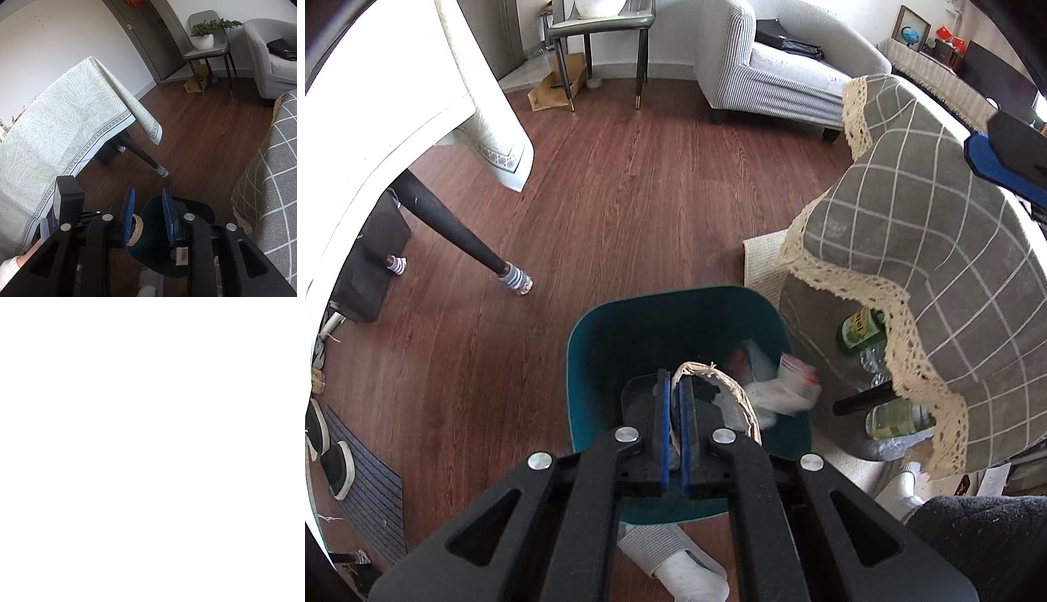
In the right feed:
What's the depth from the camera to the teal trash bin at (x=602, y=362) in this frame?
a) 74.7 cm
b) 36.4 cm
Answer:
b
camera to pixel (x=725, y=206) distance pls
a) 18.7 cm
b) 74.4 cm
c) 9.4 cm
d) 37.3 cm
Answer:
b
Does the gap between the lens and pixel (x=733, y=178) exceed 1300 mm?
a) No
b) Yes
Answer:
a
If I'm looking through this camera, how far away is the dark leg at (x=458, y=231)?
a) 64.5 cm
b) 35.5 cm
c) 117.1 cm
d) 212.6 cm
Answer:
b
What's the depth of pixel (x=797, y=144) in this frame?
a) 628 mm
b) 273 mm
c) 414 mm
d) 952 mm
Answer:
d
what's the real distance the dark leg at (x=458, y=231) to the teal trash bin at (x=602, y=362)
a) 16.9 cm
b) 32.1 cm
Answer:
b
